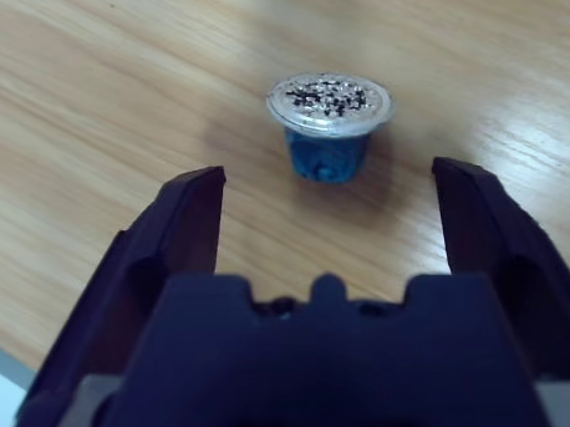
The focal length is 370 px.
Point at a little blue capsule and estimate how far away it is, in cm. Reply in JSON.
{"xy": [329, 127], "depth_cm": 9.4}
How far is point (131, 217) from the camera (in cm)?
15.7
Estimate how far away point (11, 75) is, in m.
0.151
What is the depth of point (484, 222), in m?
0.082
